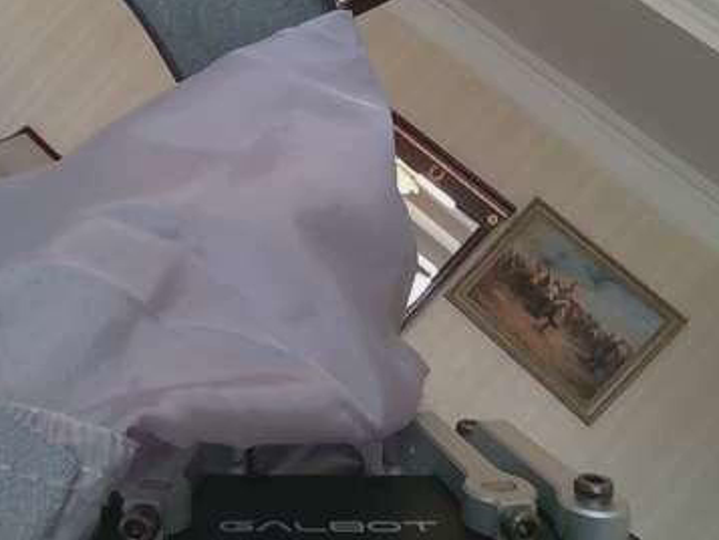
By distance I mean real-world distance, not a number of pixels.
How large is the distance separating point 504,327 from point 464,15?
4.931 feet

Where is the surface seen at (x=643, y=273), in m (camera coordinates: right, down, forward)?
(1.224, 0.008, 3.604)

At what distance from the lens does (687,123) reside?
3276 millimetres

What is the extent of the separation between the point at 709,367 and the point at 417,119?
1.66 metres

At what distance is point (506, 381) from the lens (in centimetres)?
359.5

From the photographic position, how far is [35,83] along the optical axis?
4025 mm

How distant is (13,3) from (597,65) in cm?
306.8

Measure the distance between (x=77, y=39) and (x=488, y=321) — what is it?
2.58m

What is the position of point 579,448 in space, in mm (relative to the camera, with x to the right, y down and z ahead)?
(917, 751, 3513)

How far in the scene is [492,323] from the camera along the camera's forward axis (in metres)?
3.62

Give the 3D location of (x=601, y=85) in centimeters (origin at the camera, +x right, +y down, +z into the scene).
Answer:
(103.6, -80.1, 351.1)

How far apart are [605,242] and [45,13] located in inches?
122.49

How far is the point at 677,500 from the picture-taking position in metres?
3.46

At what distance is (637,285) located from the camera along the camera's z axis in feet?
11.78

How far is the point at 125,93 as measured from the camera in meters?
3.95

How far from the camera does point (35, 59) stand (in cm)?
404.7

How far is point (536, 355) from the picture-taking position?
358.7cm

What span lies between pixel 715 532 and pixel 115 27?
3653 mm
